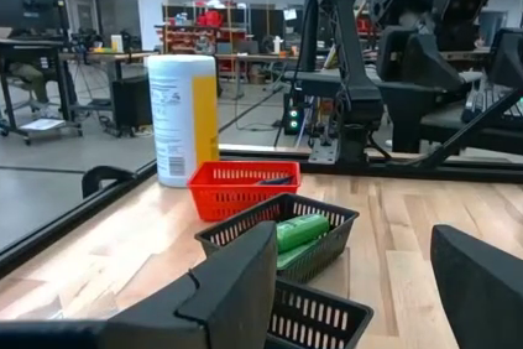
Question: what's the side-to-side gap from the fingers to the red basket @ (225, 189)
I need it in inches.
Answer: 4.6 inches to the left or so.

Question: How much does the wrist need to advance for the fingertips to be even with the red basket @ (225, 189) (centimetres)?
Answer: The red basket @ (225, 189) is 32.1 centimetres ahead.

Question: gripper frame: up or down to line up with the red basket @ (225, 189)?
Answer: Shift down.

